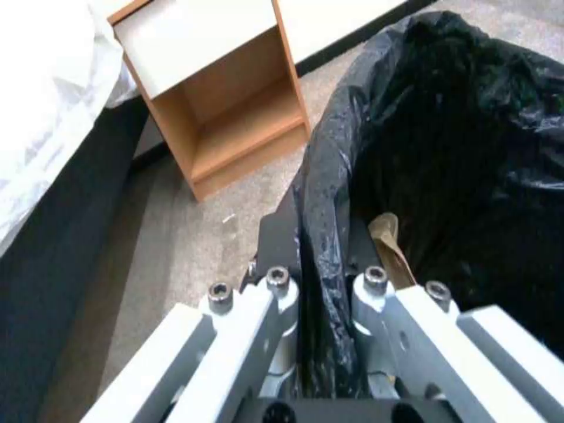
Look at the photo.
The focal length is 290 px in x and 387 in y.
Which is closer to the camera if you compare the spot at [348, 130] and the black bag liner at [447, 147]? The spot at [348, 130].
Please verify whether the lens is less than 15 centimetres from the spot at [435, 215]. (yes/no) No.
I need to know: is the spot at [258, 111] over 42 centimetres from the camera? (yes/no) Yes.
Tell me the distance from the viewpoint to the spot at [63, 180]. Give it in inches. It's 21.3 inches away.
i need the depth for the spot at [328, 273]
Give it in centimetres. Estimated at 9.4 centimetres.
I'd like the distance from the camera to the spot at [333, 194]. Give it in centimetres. 10.6 centimetres.
